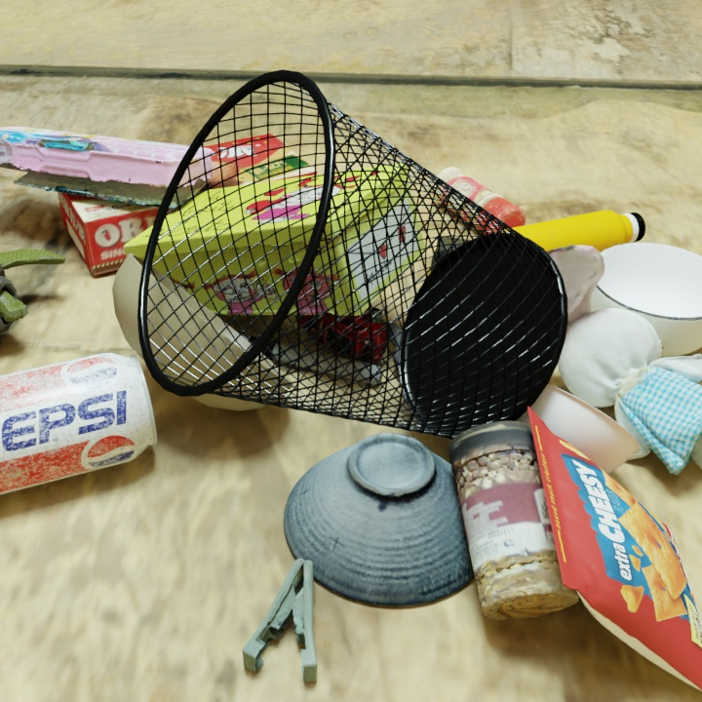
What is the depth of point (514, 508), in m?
0.505
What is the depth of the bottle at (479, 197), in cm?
89.8
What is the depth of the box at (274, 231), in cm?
73.4
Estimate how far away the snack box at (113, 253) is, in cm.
88.6
